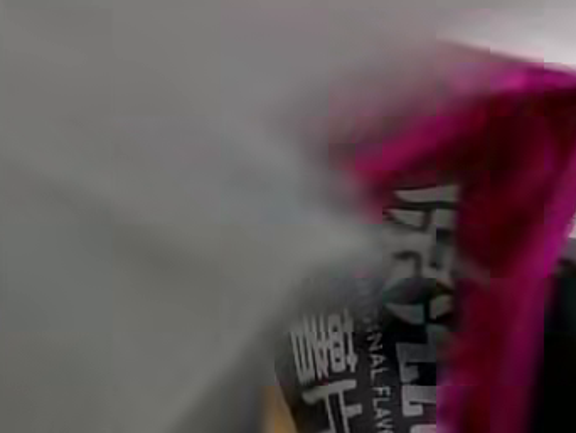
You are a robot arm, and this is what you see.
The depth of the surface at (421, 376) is 8.5 cm.
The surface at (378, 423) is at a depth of 9.1 cm.
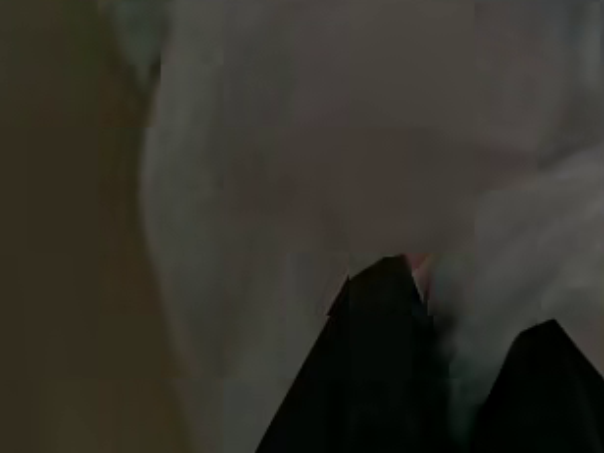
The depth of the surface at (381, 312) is 7.4 cm.
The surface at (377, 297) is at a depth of 7.6 cm.
